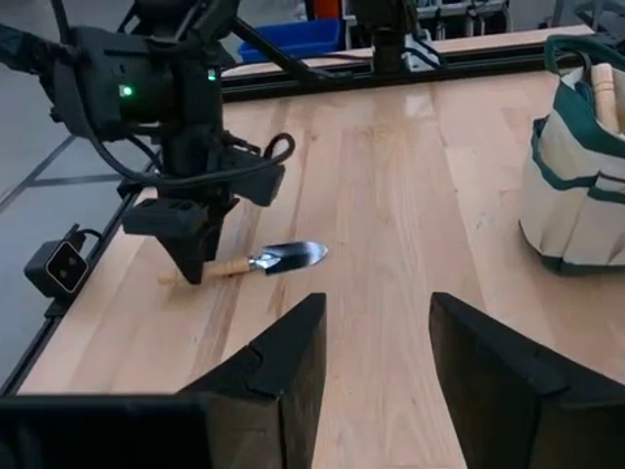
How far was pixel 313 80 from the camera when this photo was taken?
73.5 centimetres

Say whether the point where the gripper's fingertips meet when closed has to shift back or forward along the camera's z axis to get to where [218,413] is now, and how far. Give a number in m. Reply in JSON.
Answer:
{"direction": "back", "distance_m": 0.071}

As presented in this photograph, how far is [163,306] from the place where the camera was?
43.5 cm

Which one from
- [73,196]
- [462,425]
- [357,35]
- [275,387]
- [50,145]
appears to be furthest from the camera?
[50,145]

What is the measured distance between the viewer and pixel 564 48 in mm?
379

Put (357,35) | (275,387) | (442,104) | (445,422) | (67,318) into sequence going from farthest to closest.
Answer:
(357,35) > (442,104) > (67,318) > (445,422) > (275,387)

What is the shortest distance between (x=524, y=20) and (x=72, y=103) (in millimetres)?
3478

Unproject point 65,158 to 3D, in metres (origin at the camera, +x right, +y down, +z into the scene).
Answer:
(-1.607, -0.497, 2.812)

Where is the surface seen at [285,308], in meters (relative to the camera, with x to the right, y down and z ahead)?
(-0.025, 0.071, 0.407)

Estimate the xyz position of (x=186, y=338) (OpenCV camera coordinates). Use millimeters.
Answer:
(-118, 98, 400)

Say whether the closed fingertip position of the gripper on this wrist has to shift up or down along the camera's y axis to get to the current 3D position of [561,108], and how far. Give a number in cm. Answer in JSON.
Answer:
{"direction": "up", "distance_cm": 12.2}

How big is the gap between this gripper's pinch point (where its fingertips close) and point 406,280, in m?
0.306

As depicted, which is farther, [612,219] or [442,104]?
[442,104]

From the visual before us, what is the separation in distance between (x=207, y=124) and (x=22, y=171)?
2.875m

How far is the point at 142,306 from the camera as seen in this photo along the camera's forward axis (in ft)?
1.444

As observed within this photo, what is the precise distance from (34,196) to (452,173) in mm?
2692

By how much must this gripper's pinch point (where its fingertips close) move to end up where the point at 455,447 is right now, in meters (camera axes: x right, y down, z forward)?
(0.084, 0.131, 0.179)

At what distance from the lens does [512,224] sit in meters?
0.432

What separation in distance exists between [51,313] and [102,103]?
253 mm

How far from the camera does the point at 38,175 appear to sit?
2678mm

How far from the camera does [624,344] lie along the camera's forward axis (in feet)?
1.041

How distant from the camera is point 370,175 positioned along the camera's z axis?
53.9cm

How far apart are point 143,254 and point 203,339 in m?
0.160

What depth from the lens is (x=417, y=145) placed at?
573mm

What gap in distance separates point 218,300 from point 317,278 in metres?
0.102

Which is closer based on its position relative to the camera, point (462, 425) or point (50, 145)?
point (462, 425)
